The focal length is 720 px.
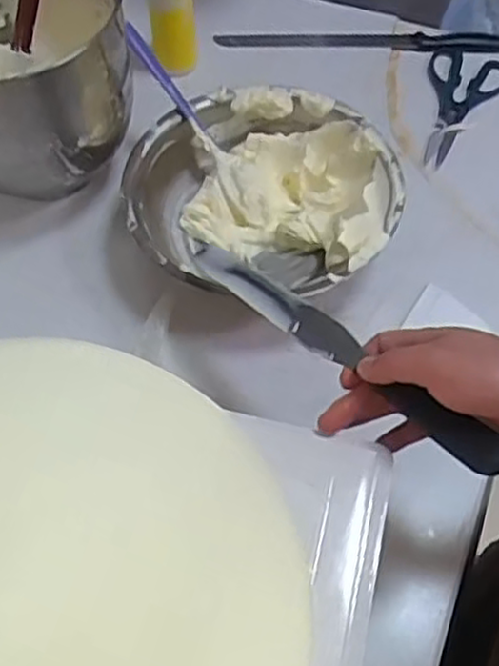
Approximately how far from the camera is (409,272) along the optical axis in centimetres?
74.7

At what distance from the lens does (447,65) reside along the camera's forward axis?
0.888 metres

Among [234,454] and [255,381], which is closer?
[234,454]

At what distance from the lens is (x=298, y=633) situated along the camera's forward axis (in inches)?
13.92

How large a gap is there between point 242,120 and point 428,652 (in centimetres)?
54.9

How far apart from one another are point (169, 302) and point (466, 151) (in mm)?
370

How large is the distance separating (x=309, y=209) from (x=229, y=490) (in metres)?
0.436

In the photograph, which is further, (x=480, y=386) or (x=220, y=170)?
(x=220, y=170)

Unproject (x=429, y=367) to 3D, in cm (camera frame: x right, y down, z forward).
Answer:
(11.1, 2.2, 45.4)

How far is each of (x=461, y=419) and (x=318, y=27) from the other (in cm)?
64.1

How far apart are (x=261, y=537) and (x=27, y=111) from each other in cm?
43.8

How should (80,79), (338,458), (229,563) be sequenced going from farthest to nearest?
(80,79) → (338,458) → (229,563)

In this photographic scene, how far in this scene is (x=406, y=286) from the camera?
0.745 m

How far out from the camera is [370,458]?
495 millimetres

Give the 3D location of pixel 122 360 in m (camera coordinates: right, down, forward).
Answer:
(-0.072, 0.016, 0.404)

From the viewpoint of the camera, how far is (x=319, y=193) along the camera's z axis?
756 mm

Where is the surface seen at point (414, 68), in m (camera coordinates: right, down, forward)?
(0.197, -0.315, 0.901)

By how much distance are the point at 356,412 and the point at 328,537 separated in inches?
3.84

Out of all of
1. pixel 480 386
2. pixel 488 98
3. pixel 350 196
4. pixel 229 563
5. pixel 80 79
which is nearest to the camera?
pixel 229 563

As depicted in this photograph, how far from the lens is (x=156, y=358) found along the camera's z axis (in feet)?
2.210

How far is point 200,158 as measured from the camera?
0.783 m

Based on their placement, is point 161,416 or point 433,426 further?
point 433,426

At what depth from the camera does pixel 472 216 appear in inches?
30.68
